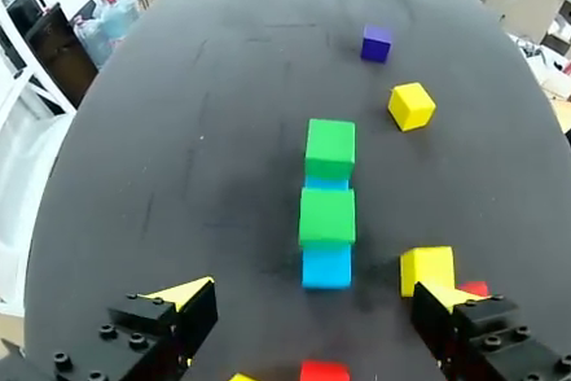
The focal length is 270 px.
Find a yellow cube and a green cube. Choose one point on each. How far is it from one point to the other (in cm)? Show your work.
Yellow cube: at (411, 106), depth ≈ 22.2 cm
Green cube: at (330, 139), depth ≈ 17.0 cm
Difference across the image ≈ 8.4 cm
Depth difference = 22.2 - 17.0 = 5.2 cm
Straight-line distance = √(difference across the image² + depth difference²) = √(8.4² + 5.2²) = 9.9 cm
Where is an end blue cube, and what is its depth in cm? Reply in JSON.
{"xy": [376, 38], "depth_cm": 26.4}
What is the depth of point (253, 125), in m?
0.248
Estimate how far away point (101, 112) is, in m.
0.262
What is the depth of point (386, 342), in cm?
16.9
